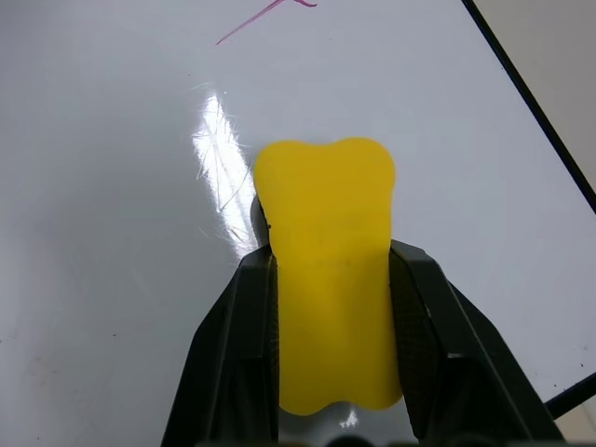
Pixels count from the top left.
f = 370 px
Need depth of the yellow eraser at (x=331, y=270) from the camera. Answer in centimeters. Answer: Around 9.0 centimeters
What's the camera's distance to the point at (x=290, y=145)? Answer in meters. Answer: Around 0.098 meters
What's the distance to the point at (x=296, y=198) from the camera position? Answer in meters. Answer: Around 0.094 meters
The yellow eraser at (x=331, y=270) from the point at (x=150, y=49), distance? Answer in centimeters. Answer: Around 9.5 centimeters
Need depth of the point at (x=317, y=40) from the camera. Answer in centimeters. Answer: Around 13.0 centimeters
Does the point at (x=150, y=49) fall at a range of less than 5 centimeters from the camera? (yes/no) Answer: No
